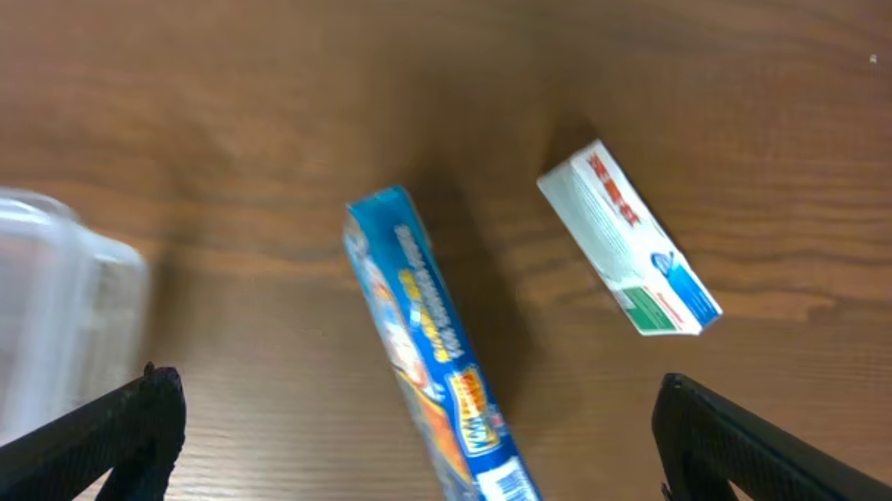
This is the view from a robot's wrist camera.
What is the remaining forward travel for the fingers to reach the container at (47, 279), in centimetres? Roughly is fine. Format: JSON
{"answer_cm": 17}
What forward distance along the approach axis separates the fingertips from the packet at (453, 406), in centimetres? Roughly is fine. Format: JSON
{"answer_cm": 7}
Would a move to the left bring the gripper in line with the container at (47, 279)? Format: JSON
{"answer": true}
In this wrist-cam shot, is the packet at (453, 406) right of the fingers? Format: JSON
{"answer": true}
